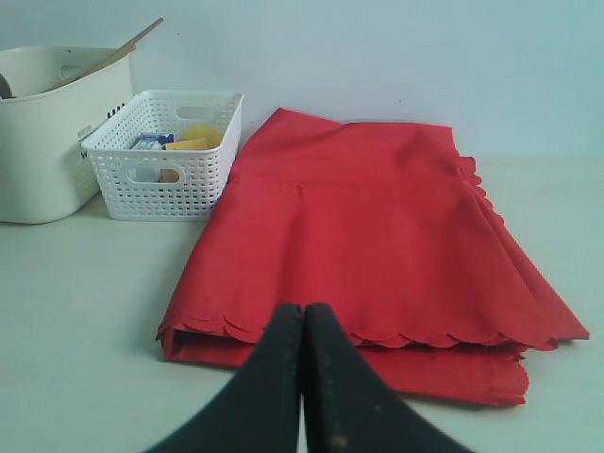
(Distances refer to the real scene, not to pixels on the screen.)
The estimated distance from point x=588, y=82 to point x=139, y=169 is 22.5in.
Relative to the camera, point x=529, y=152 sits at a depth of 26.4in.
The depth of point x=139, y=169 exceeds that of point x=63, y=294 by 3.1in.
